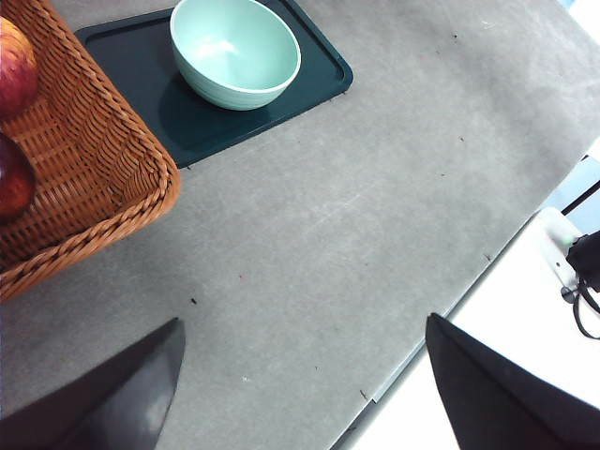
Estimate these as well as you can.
Q: Please say distance from gripper finger tip until the red apple at pixel 17,61. (in m) Number only.
A: 0.296
Q: How far do I need to slide sideways to line up with the wicker basket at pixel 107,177? (in m) Number only. Use signs: + is right.
A: -0.159
Q: How far past the fingertips, in the pointing direction, is the wicker basket? (in m) Number only.
A: 0.225
